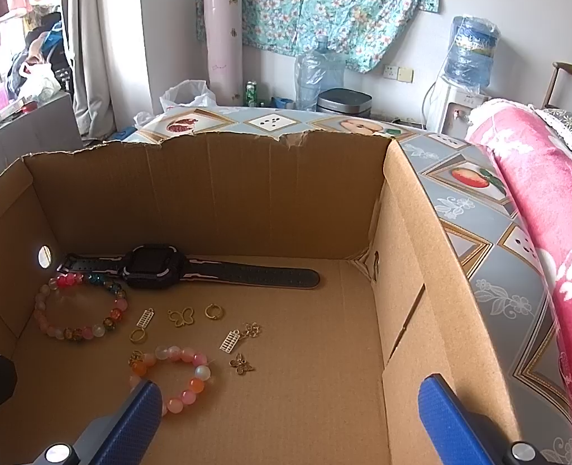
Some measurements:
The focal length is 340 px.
Judge whether the spot at (139, 231) lies more than 60 centimetres away from the camera.
1. No 2. Yes
1. No
What is the distance between the camera and the spot at (285, 452)?
1. 26 centimetres 2. 16 centimetres 3. 10 centimetres 4. 6 centimetres
2. 16 centimetres
What's the camera depth reading for the spot at (158, 27)?
1. 143 centimetres 2. 301 centimetres 3. 1340 centimetres 4. 636 centimetres
1. 143 centimetres
Please determine how far apart the spot at (326, 387) and the spot at (357, 398) are. No need to be exact.
2 centimetres.
What's the spatial distance between the spot at (158, 27) and the spot at (413, 194)?
1. 111 centimetres 2. 285 centimetres 3. 178 centimetres 4. 456 centimetres
3. 178 centimetres
distance from the spot at (139, 231) to the spot at (50, 98)?
1. 296 centimetres 2. 1344 centimetres 3. 631 centimetres 4. 139 centimetres
4. 139 centimetres
How far off is the spot at (50, 98) from whoever took this picture?
1. 216 centimetres 2. 114 centimetres
2. 114 centimetres
What distance separates the spot at (357, 398) from the camera?
1. 19 centimetres 2. 12 centimetres
1. 19 centimetres
